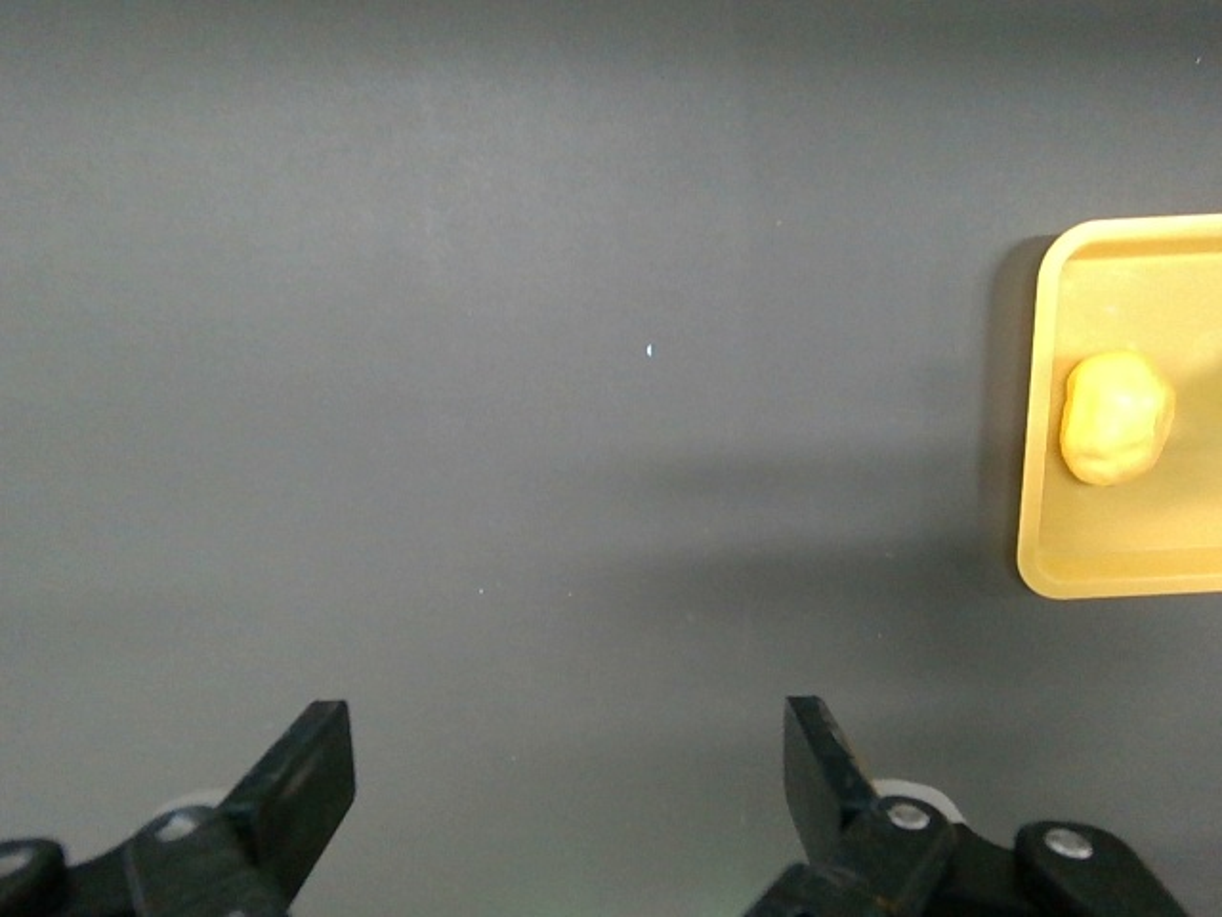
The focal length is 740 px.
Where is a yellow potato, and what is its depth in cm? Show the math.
Location: (1117, 415)
Opposite edges: (1108, 484), (1127, 352)
Size in the image = sqrt((1127 - 1108)^2 + (484 - 352)^2) = 133 px
Real size: about 9.0 cm
Distance = focal length * real size / size in the image = 740 * 9.0 / 133 = 50.1 cm
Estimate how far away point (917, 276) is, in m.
0.511
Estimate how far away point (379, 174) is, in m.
0.495
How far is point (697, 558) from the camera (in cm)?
55.7
